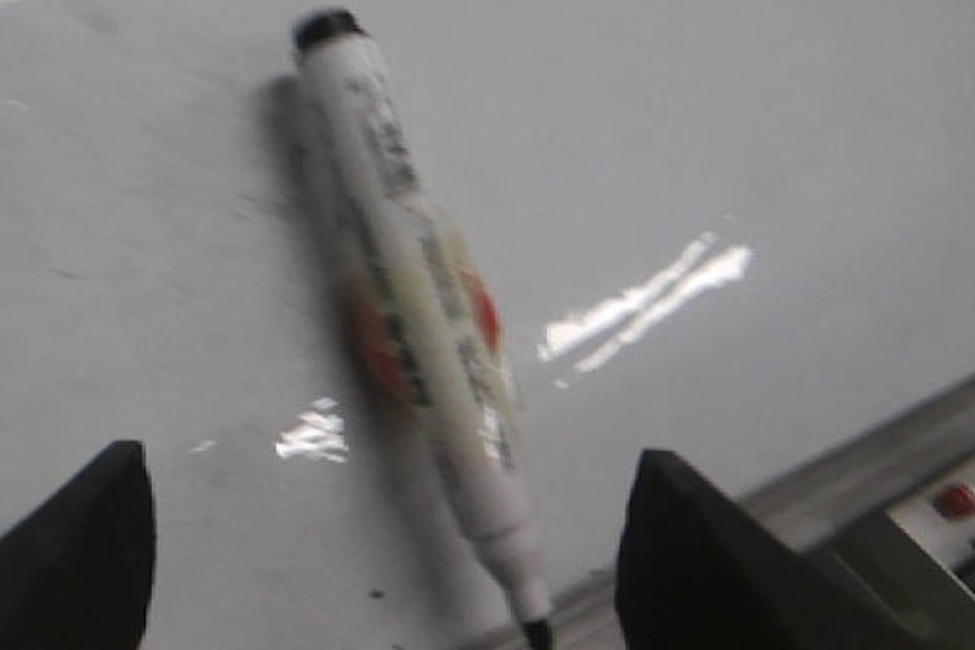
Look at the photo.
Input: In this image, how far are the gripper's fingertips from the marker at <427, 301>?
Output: 5.9 centimeters
